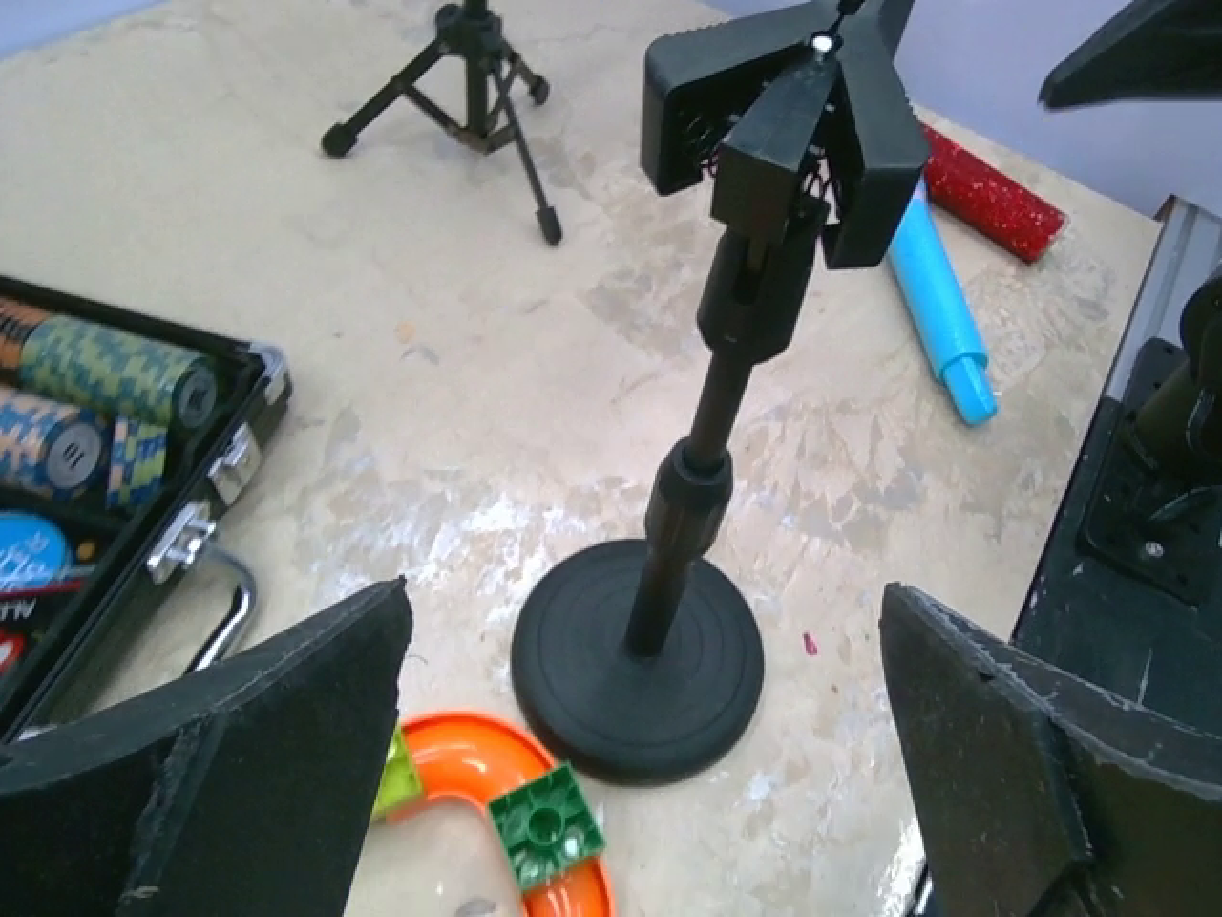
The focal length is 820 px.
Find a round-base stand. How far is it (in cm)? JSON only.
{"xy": [638, 717], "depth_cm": 33.3}
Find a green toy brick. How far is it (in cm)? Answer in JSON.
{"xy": [543, 820], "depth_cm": 29.1}
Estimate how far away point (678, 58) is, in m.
0.14
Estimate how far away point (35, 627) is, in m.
0.30
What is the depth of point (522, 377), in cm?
44.3
